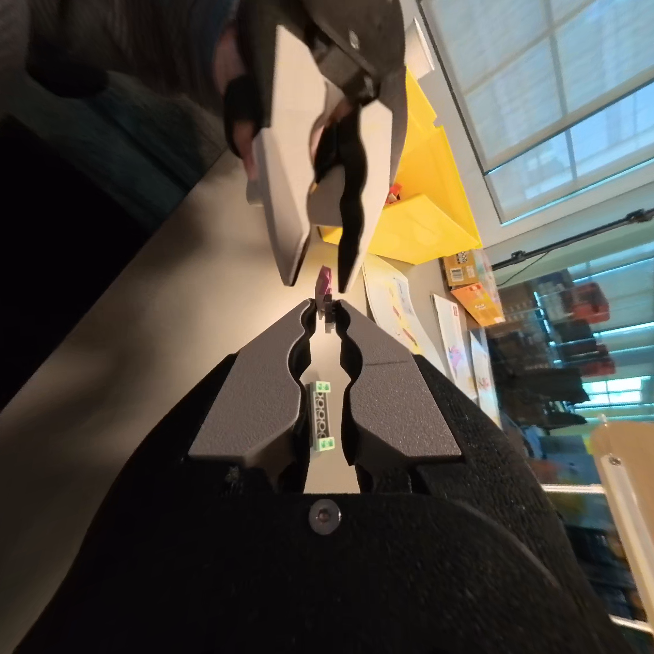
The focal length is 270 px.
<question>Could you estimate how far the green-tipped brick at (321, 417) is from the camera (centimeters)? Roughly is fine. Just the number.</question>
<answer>21</answer>
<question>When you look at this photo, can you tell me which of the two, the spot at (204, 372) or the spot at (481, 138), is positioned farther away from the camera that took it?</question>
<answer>spot at (481, 138)</answer>
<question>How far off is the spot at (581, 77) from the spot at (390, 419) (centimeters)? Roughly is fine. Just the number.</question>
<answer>361</answer>
